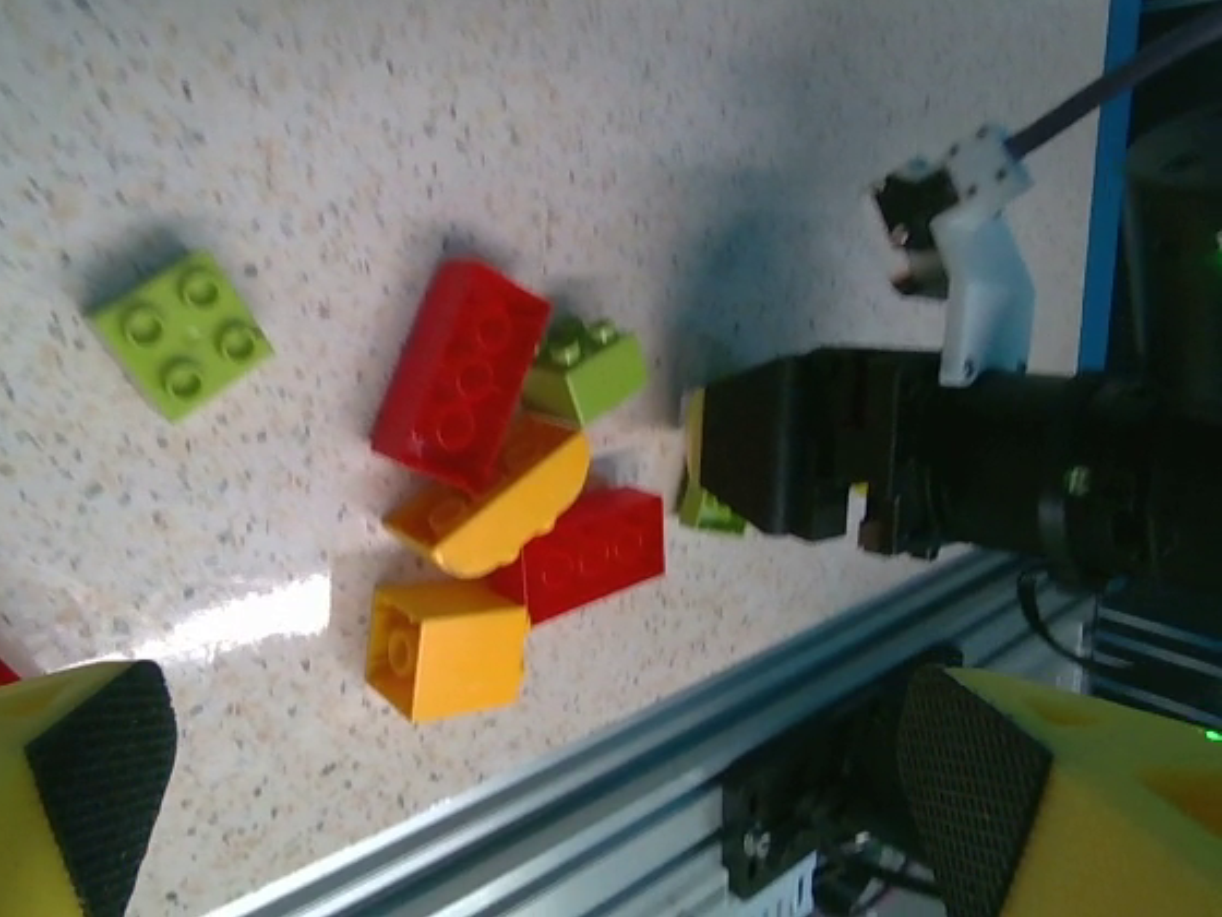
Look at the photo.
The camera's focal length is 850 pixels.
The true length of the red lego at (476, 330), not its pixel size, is 6.3 cm.
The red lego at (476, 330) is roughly 3.7 cm across.
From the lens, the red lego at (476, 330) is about 25.4 cm away.
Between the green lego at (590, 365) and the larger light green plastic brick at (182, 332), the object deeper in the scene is the green lego.
